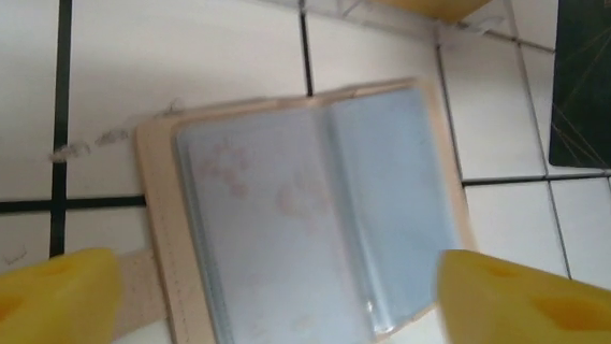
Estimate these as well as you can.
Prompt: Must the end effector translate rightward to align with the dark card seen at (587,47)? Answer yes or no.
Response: Yes

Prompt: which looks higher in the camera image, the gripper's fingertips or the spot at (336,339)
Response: The gripper's fingertips are higher in the camera image.

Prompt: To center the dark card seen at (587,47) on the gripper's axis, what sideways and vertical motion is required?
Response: It's 0.109 m to the right and 0.028 m up.

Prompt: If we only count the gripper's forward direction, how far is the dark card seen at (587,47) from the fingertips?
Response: Roughly 0.074 m ahead of the tips.

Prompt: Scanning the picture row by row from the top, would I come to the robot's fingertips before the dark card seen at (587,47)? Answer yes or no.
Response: No.

